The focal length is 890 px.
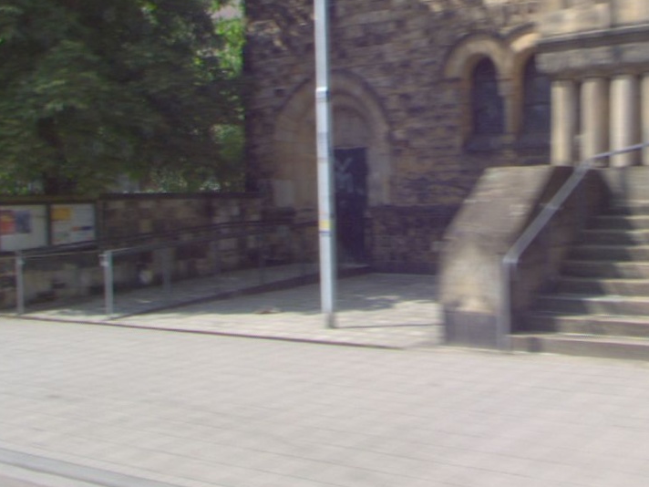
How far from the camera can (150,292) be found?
15.0m

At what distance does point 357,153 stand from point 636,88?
791cm

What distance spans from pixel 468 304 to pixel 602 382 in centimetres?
219

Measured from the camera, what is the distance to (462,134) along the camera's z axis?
1619 cm

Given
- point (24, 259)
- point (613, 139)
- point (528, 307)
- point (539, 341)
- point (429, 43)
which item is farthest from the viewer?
point (429, 43)

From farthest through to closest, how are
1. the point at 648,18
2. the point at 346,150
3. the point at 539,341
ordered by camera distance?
the point at 346,150, the point at 648,18, the point at 539,341

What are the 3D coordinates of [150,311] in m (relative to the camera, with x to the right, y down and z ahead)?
(-2.46, 0.93, 13.26)

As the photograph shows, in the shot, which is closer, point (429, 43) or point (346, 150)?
point (429, 43)

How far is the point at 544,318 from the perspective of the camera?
897 cm

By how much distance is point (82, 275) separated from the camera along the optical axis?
1584 cm

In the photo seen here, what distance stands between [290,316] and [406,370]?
4.15 m

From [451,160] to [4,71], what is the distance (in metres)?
7.57

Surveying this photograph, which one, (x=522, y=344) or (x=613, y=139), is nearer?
(x=522, y=344)

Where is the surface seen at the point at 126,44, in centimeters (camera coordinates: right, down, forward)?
(-337, -330, 1584)

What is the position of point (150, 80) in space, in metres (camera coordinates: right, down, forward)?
(-2.69, -2.46, 14.37)

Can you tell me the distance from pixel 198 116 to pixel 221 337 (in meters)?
5.98

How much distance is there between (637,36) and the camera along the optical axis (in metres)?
10.4

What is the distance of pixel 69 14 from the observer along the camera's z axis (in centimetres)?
1398

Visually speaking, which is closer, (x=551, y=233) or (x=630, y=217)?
(x=551, y=233)

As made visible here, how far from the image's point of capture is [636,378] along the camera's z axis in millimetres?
7291

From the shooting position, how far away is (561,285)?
31.3ft

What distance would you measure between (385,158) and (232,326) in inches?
268

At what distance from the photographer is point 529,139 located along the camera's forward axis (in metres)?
15.5
